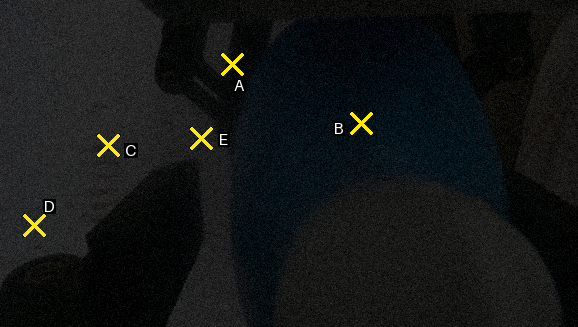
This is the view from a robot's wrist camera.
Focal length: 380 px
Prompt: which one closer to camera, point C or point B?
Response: point B

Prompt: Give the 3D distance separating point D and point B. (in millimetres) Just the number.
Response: 345

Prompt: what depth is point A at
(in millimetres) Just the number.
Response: 91

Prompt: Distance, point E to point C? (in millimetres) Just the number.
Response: 75

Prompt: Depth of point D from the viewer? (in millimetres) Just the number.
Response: 310

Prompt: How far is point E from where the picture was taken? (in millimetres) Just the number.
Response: 308

